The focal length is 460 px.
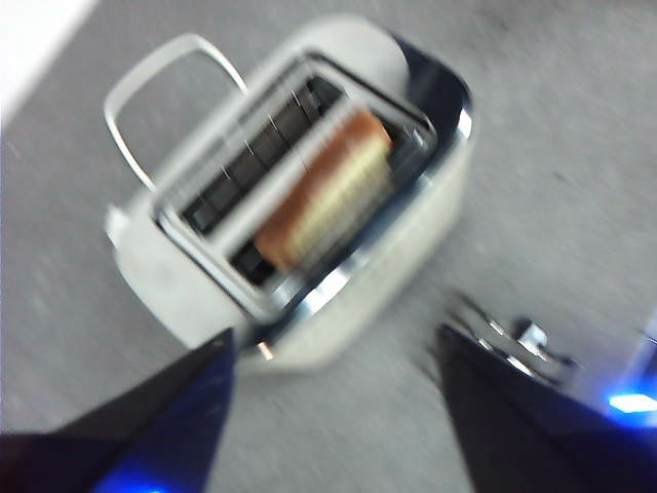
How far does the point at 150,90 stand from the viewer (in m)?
0.58

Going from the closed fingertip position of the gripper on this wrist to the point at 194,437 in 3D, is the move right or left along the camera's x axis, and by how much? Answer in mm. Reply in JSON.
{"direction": "left", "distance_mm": 25}

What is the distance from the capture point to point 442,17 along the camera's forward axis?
523 millimetres

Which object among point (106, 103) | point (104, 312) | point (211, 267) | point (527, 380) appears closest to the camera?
point (527, 380)

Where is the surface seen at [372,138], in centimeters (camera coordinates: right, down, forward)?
(2.2, -6.8, 29.1)

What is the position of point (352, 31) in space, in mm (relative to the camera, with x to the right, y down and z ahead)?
(12, -154, 334)

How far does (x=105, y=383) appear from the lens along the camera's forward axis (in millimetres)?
491

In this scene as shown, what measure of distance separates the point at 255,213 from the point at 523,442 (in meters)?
0.26

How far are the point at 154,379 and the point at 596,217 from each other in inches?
17.76

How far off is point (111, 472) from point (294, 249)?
23.4 cm

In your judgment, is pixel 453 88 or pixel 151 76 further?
pixel 151 76

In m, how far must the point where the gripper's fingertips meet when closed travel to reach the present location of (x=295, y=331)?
0.15

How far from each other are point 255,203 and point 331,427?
0.777ft

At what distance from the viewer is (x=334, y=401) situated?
435 mm

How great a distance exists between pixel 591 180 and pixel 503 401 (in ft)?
1.44

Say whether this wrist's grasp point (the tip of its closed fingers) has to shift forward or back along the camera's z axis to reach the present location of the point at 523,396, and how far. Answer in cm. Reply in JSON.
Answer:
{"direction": "back", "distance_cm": 6.0}

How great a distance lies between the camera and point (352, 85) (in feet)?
1.06

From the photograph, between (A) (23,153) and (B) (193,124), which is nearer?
(B) (193,124)

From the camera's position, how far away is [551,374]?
40.9 cm

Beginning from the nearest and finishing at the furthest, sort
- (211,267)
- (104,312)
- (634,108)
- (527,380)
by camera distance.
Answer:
1. (527,380)
2. (211,267)
3. (634,108)
4. (104,312)

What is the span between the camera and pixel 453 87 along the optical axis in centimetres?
30.5

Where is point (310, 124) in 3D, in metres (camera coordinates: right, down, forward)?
(-0.021, -0.098, 0.374)

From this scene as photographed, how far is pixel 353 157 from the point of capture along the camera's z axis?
288 mm

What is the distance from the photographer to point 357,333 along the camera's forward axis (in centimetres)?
44.2

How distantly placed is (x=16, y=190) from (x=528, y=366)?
2.017ft

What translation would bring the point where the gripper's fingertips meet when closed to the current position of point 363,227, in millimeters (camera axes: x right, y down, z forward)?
(17, -39, 155)

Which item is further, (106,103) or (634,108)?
(106,103)
